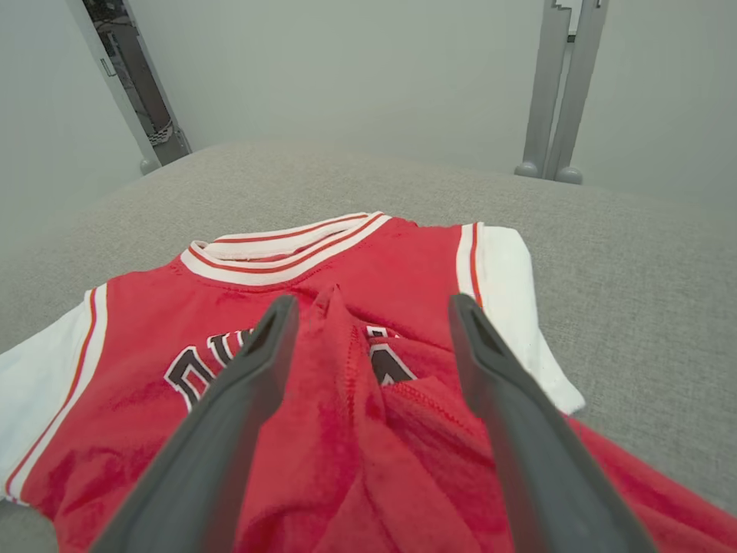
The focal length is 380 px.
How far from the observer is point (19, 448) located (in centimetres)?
20.4

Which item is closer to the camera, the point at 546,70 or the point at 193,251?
the point at 193,251

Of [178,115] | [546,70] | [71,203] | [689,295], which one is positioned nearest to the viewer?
[689,295]

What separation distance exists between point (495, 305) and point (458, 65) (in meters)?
0.546

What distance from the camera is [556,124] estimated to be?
1.978 ft

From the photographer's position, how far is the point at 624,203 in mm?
329

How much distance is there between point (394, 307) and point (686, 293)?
178 millimetres

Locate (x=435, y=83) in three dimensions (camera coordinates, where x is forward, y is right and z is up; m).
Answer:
(0.655, 0.116, 0.334)

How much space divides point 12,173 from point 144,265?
0.626 m

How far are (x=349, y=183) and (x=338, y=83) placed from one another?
46.5 cm

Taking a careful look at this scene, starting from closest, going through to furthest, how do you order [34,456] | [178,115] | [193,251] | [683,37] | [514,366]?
[514,366] < [34,456] < [193,251] < [683,37] < [178,115]

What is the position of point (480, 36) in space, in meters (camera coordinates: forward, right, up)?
(0.578, 0.173, 0.369)

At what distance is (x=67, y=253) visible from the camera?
0.361 m

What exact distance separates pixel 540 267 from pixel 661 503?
151mm

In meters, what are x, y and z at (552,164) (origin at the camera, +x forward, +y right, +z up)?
(0.643, 0.310, 0.188)

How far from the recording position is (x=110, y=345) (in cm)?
24.4

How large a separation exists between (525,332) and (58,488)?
0.253 meters

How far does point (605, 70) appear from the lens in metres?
0.526

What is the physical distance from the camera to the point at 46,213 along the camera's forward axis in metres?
0.736

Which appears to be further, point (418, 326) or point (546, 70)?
point (546, 70)

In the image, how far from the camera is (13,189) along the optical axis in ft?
2.233

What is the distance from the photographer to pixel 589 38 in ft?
1.687

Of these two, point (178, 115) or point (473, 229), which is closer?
point (473, 229)
